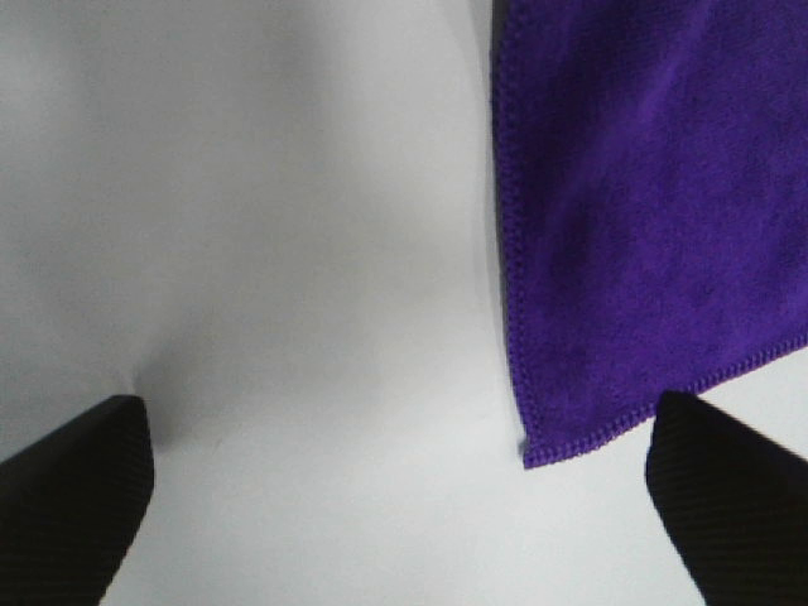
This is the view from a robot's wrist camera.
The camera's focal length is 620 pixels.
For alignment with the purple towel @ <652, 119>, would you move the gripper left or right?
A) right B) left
A) right
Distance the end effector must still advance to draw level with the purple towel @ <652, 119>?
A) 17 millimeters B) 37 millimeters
B) 37 millimeters
